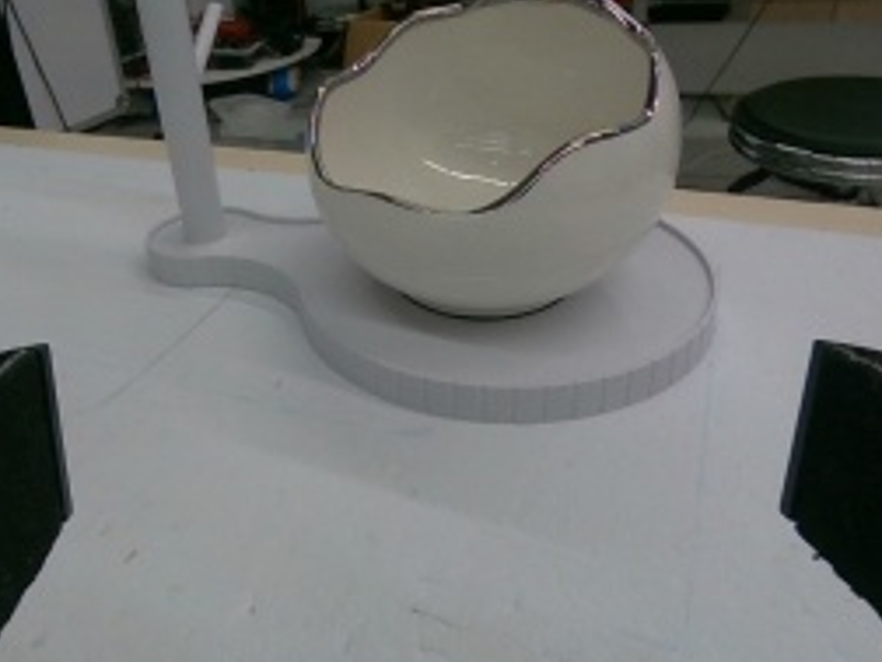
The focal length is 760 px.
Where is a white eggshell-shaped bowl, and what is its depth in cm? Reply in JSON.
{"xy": [495, 169], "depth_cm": 31.4}
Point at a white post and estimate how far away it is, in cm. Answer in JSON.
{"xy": [176, 82], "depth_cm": 32.2}
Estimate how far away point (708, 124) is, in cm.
230.3
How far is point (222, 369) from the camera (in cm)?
29.6
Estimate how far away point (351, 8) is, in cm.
311.0
